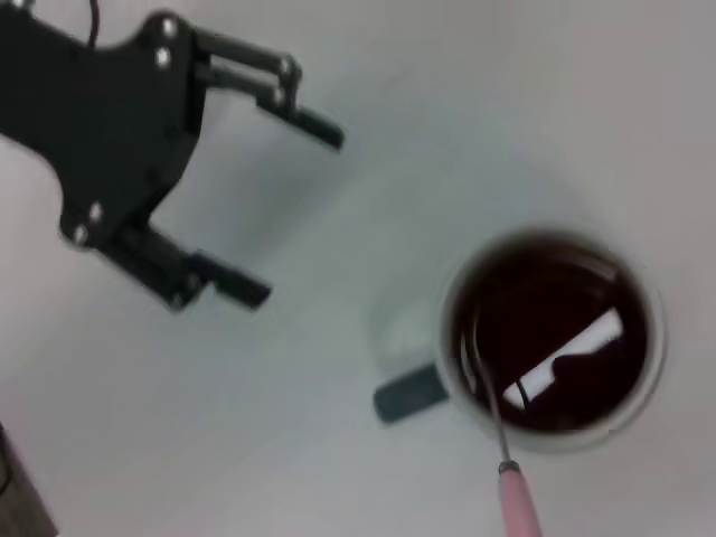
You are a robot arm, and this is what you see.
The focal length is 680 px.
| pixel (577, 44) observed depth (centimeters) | 33.7 |
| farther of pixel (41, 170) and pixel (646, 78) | pixel (41, 170) |
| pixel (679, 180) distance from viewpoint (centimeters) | 31.5 |
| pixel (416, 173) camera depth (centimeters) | 35.1 |
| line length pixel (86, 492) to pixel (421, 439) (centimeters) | 18.9 |
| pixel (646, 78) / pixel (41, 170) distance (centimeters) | 34.4 |
